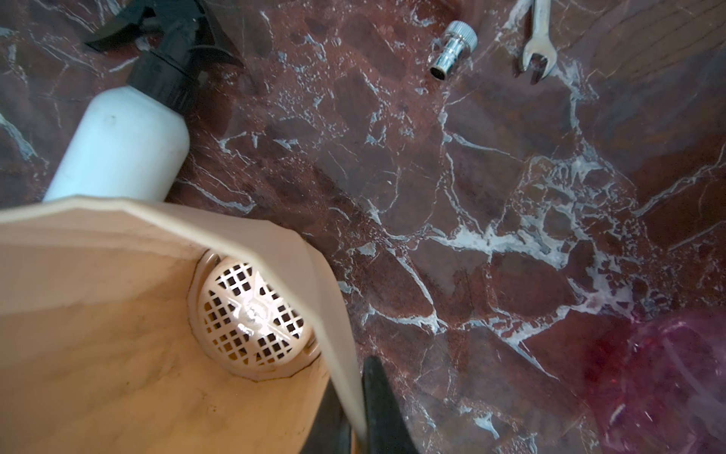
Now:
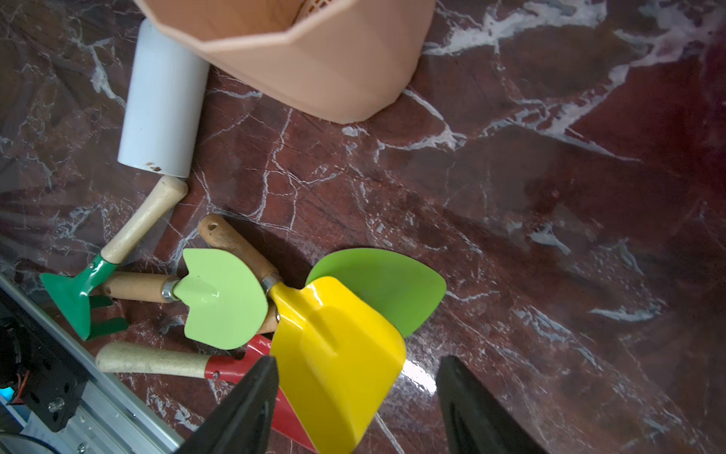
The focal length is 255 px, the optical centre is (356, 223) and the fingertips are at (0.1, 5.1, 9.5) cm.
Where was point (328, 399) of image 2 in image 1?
out of view
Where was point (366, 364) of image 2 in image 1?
out of view
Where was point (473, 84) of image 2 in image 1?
[464, 282]
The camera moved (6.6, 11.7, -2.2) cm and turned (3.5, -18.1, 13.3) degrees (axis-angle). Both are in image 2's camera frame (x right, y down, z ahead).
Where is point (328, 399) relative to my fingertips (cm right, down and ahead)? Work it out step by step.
In image 1: out of view, so can't triangulate
Depth ≈ 14.2 cm
Right of the camera ≈ -1.6 cm
Down from the camera ≈ 9.2 cm
Offset = (right, down, depth) - fingertips = (-1.6, 9.2, 14.2) - (0.1, 5.1, 9.5) = (-1.7, 4.1, 4.7) cm
If I closed now, would that point be between the fingertips? no
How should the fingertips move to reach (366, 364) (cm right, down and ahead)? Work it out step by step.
In image 1: out of view, so can't triangulate
Depth ≈ 14.4 cm
Right of the camera ≈ 0.5 cm
Down from the camera ≈ 7.4 cm
Offset = (right, down, depth) - fingertips = (0.5, 7.4, 14.4) - (0.1, 5.1, 9.5) = (0.4, 2.3, 4.9) cm
If I closed now, would that point be between the fingertips? no
